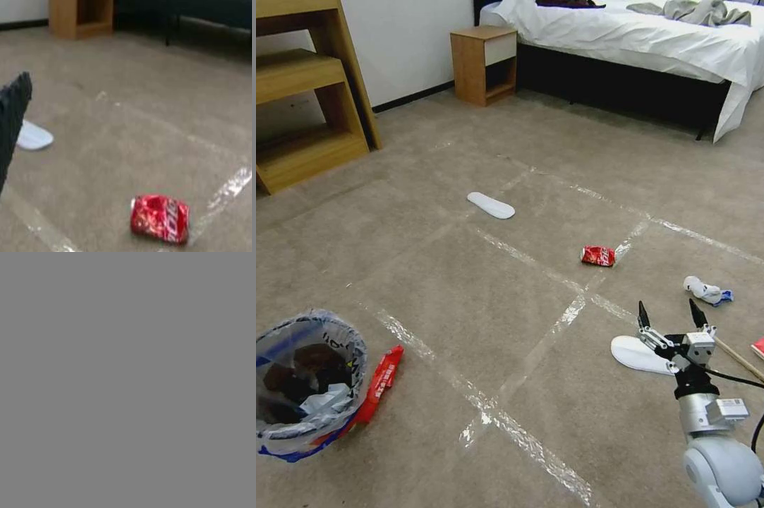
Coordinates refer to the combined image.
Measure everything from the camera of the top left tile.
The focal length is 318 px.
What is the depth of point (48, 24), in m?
2.71
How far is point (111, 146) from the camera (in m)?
1.04
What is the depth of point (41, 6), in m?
2.64
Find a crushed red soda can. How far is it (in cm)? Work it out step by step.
Pixel: (159, 217)
Edges: (130, 210), (188, 225)
Size in the image = sqrt((188 - 130)^2 + (225 - 210)^2) = 60 px
Real size: about 13.0 cm
Distance = focal length * real size / size in the image = 318 * 13.0 / 60 = 68.9 cm
